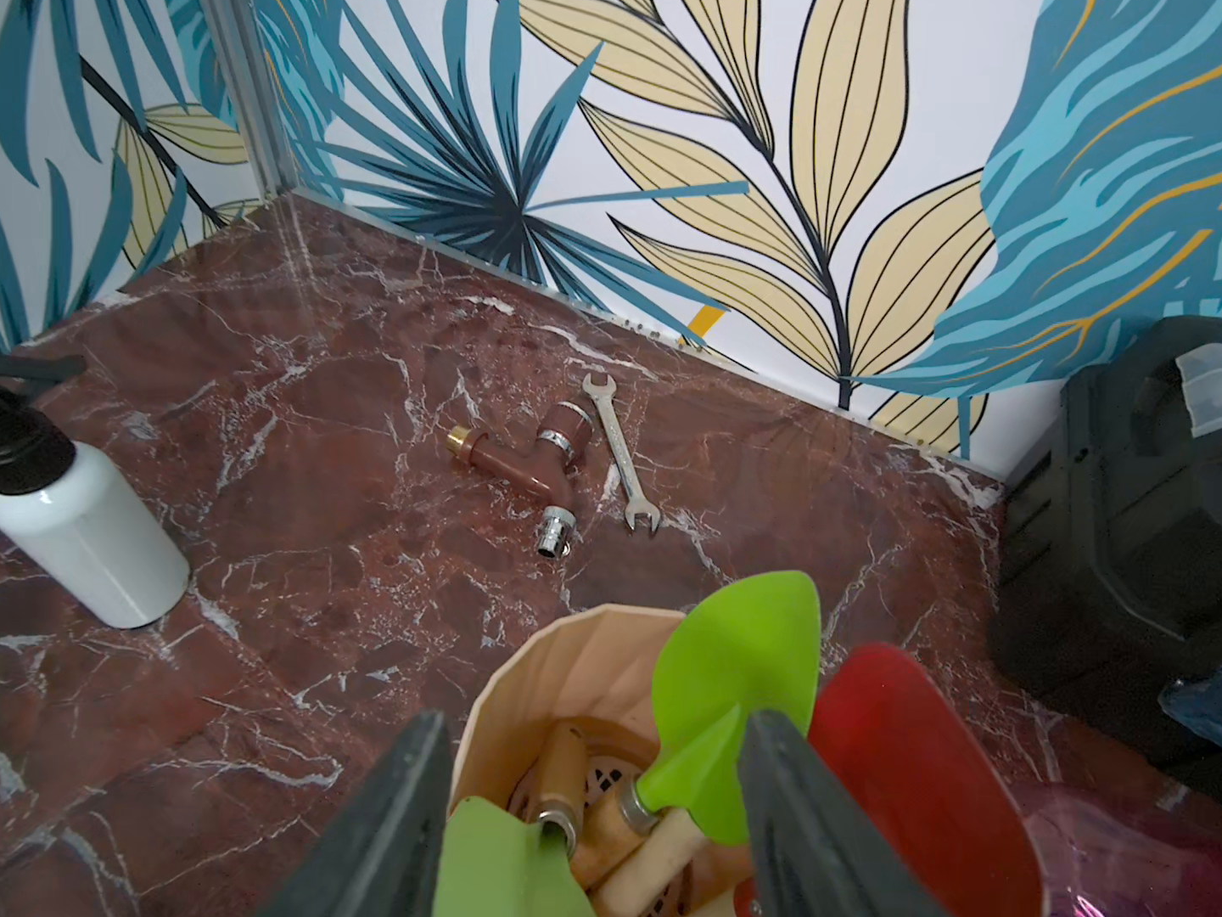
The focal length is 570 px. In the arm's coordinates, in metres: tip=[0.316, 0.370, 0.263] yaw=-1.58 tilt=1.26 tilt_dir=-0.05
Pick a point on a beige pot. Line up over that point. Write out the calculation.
Beige pot: pixel (561, 653)
Spot straight below the gripper: (549, 889)
Error right in the picture ~ 0.001 m
Error up in the picture ~ 0.079 m
Picture right, in the arm's axes = (cos(yaw), sin(yaw)) = (cos(-1.58), sin(-1.58)) = (-0.009, -1.000)
Picture up, in the arm's axes = (-sin(yaw), cos(yaw)) = (1.000, -0.009)
Move = error right * picture right + error up * picture up = 0.001 * (-0.009, -1.000) + 0.079 * (1.000, -0.009) = (0.079, -0.002) m
Target = tip + move = (0.316, 0.370) + (0.079, -0.002) = (0.395, 0.368) m
Length of the move = sqrt(0.079**2 + (-0.002)**2) = 0.079 m
Lined up before moving (within 0.02 m)? 0.079 >= 0.02, so no
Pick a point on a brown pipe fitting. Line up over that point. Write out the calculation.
Brown pipe fitting: pixel (525, 467)
Spot straight below the gripper: (549, 889)
Error right in the picture ~ -0.027 m
Error up in the picture ~ 0.235 m
Picture right, in the arm's axes = (cos(yaw), sin(yaw)) = (cos(-1.58), sin(-1.58)) = (-0.009, -1.000)
Picture up, in the arm's axes = (-sin(yaw), cos(yaw)) = (1.000, -0.009)
Move = error right * picture right + error up * picture up = -0.027 * (-0.009, -1.000) + 0.235 * (1.000, -0.009) = (0.235, 0.025) m
Target = tip + move = (0.316, 0.370) + (0.235, 0.025) = (0.551, 0.395) m
Length of the move = sqrt(0.235**2 + 0.025**2) = 0.236 m
Lined up before moving (within 0.02 m)? 0.236 >= 0.02, so no
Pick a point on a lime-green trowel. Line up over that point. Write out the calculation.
Lime-green trowel: pixel (737, 671)
Spot straight below the gripper: (549, 889)
Error right in the picture ~ 0.068 m
Error up in the picture ~ 0.061 m
Picture right, in the arm's axes = (cos(yaw), sin(yaw)) = (cos(-1.58), sin(-1.58)) = (-0.009, -1.000)
Picture up, in the arm's axes = (-sin(yaw), cos(yaw)) = (1.000, -0.009)
Move = error right * picture right + error up * picture up = 0.068 * (-0.009, -1.000) + 0.061 * (1.000, -0.009) = (0.060, -0.069) m
Target = tip + move = (0.316, 0.370) + (0.060, -0.069) = (0.376, 0.301) m
Length of the move = sqrt(0.060**2 + (-0.069)**2) = 0.091 m
Lined up before moving (within 0.02 m)? 0.091 >= 0.02, so no
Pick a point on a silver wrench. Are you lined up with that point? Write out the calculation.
Silver wrench: pixel (620, 448)
Spot straight below the gripper: (549, 889)
Error right in the picture ~ 0.045 m
Error up in the picture ~ 0.270 m
Picture right, in the arm's axes = (cos(yaw), sin(yaw)) = (cos(-1.58), sin(-1.58)) = (-0.009, -1.000)
Picture up, in the arm's axes = (-sin(yaw), cos(yaw)) = (1.000, -0.009)
Move = error right * picture right + error up * picture up = 0.045 * (-0.009, -1.000) + 0.270 * (1.000, -0.009) = (0.270, -0.047) m
Target = tip + move = (0.316, 0.370) + (0.270, -0.047) = (0.586, 0.323) m
Length of the move = sqrt(0.270**2 + (-0.047)**2) = 0.274 m
Lined up (within 0.02 m)? 0.274 >= 0.02, so no
